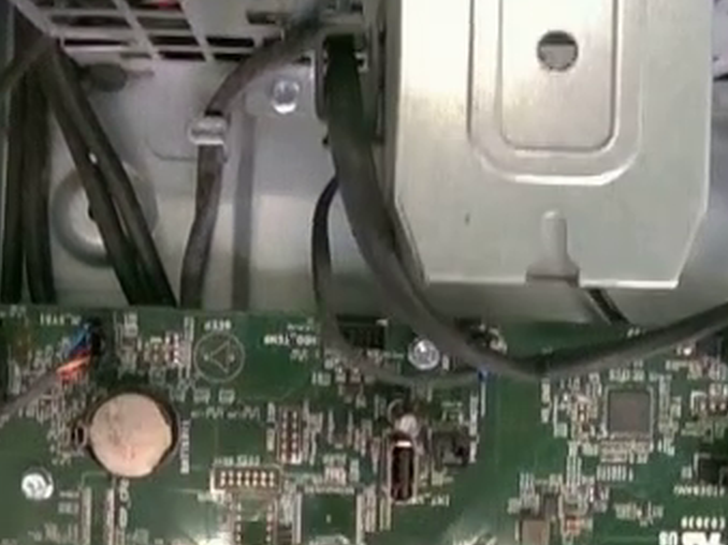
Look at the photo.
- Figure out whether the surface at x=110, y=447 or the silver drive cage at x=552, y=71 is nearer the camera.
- the silver drive cage at x=552, y=71
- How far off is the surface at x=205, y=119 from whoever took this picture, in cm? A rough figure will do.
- ~22 centimeters
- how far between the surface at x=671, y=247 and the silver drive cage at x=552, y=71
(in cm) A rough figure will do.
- ~3 centimeters
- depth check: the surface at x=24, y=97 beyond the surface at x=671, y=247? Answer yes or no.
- yes
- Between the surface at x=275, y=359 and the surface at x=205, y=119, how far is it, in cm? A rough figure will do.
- ~6 centimeters
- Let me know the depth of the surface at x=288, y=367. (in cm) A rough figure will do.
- ~21 centimeters
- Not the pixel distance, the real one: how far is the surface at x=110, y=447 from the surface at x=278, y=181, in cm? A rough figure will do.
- ~8 centimeters
